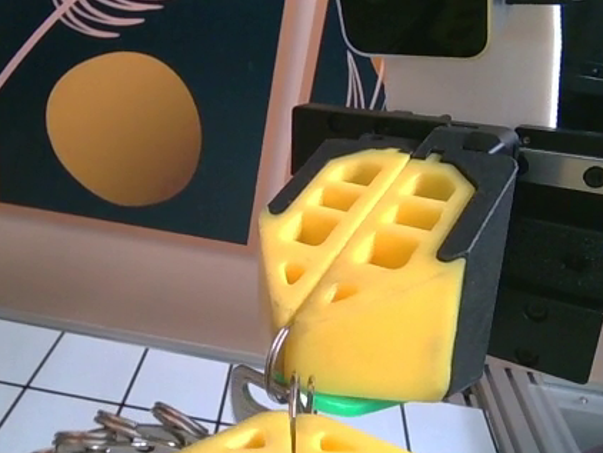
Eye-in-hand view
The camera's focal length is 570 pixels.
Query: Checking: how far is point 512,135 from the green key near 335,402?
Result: 86 mm
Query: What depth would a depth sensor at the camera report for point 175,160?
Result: 642 mm
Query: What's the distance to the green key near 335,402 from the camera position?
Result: 117 mm
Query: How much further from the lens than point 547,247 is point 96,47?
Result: 430 mm
